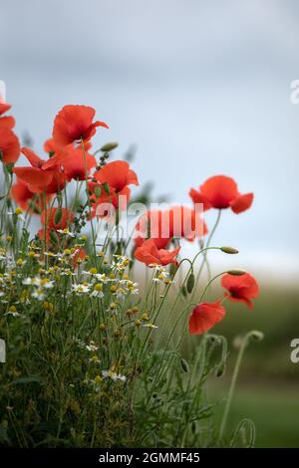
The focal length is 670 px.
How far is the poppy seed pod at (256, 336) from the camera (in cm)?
247.5
